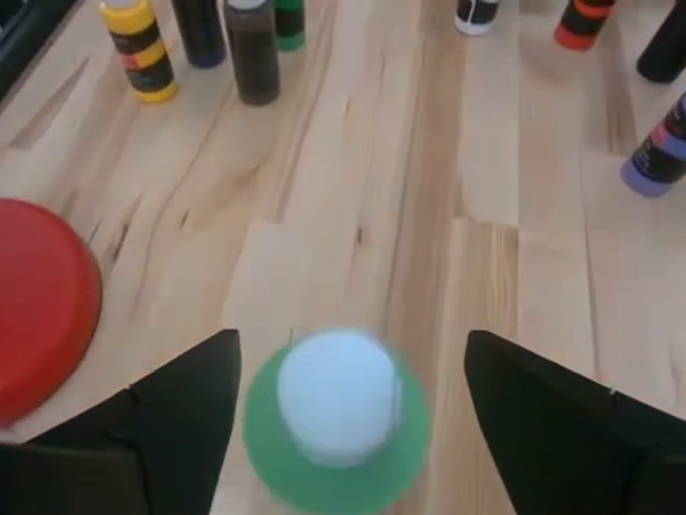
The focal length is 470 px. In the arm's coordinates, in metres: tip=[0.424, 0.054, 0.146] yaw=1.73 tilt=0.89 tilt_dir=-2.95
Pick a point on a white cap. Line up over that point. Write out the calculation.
White cap: at (337, 373)
Where the gripper would land: (363, 348)
Gap right in the picture ~ -0.006 m
Gap up in the picture ~ -0.007 m
Picture right, in the arm's axes = (cos(yaw), sin(yaw)) = (cos(1.73), sin(1.73)) = (-0.159, 0.987)
Picture up, in the arm's axes = (-sin(yaw), cos(yaw)) = (-0.987, -0.159)
Move = gap right * picture right + gap up * picture up = -0.006 * (-0.159, 0.987) + (-0.007) * (-0.987, -0.159) = (0.008, -0.005) m
Target = tip + move = (0.424, 0.054) + (0.008, -0.005) = (0.432, 0.049) m
Length of the move = sqrt(0.008**2 + (-0.005)**2) = 0.009 m
Lined up before moving (within 0.02 m)? 0.009 < 0.02, so yes
